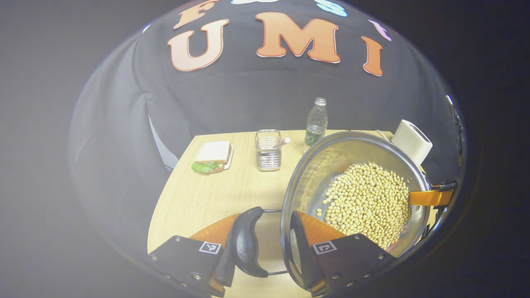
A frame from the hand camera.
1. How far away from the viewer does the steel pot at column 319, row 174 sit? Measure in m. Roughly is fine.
Somewhere near 0.18 m.
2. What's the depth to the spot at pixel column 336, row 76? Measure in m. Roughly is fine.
About 0.41 m from the camera.
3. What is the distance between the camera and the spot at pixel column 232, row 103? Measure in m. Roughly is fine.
Close to 0.55 m.
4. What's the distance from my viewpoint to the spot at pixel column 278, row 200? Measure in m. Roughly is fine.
About 0.33 m from the camera.
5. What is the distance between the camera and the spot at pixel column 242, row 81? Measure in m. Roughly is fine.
0.47 m or so.
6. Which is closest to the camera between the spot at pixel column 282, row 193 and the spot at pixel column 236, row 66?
It looks like the spot at pixel column 282, row 193 is nearer.
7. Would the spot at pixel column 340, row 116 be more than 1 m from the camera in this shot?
no
